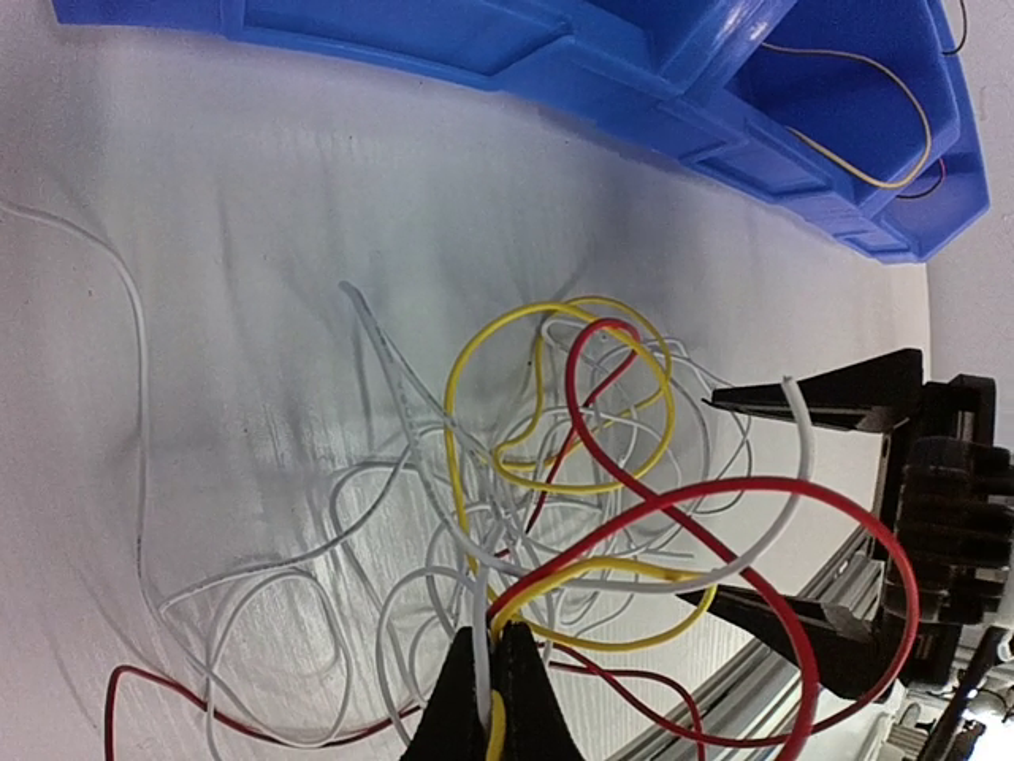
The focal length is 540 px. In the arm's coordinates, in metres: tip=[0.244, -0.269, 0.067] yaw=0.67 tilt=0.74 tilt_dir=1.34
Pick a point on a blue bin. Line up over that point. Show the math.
Blue bin: pixel (677, 78)
Going straight down, the gripper lands at: (362, 557)
Gap right in the picture ≈ 0.056 m
Gap up in the picture ≈ 0.128 m
Picture right, in the arm's axes = (cos(yaw), sin(yaw)) = (cos(0.67), sin(0.67)) = (0.784, 0.621)
Picture up, in the arm's axes = (-sin(yaw), cos(yaw)) = (-0.621, 0.784)
Move = gap right × picture right + gap up × picture up = 0.056 × (0.784, 0.621) + 0.128 × (-0.621, 0.784) = (-0.036, 0.135) m
Target = tip + move = (0.244, -0.269) + (-0.036, 0.135) = (0.208, -0.134) m
Distance to move = √((-0.036)² + 0.135²) = 0.140 m
Lined up to begin with (within 0.02 m)? 0.140 ≥ 0.02, so no
